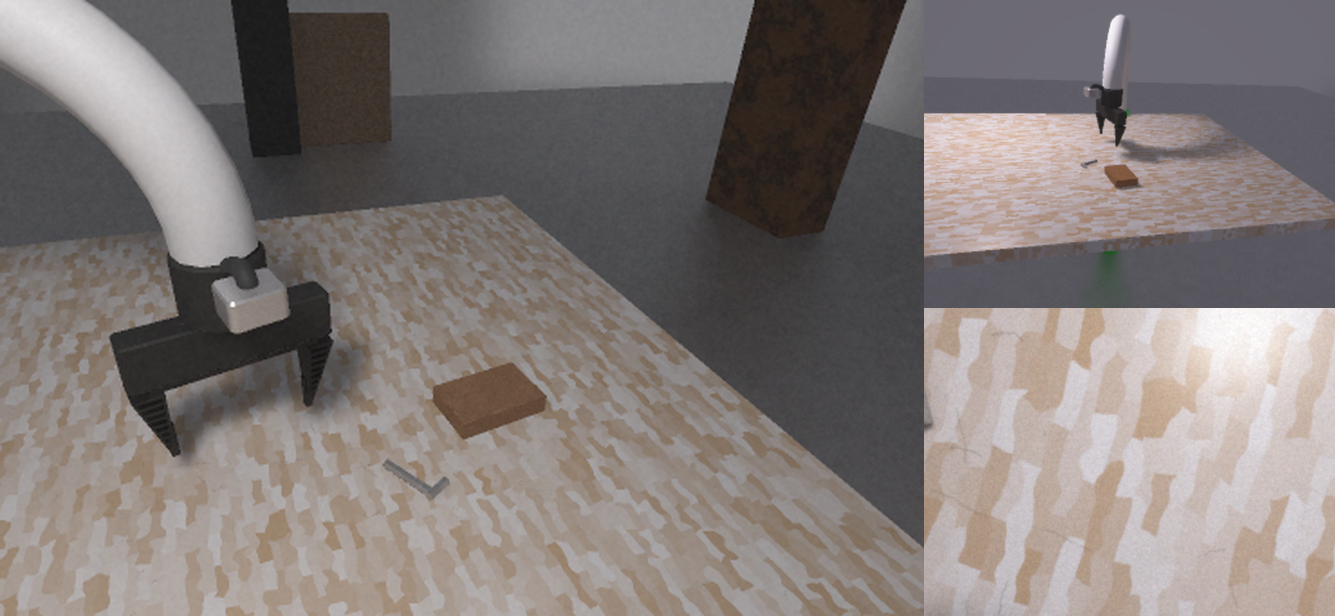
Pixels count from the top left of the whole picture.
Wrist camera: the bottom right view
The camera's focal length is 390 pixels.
- Next, the distance between pixel column 1197, row 517 and pixel column 936, row 580. I need it in inches.
- around 4.7 in
- Next, the distance between pixel column 1294, row 591 and pixel column 1201, row 607. I need it in inches.
- around 1.6 in
- Next, the distance between pixel column 1092, row 471 and pixel column 1152, row 315. I need it in inches.
- around 2.9 in
- Find the distance between pixel column 1152, row 315 and the camera. I need it in inches.
- around 6.8 in
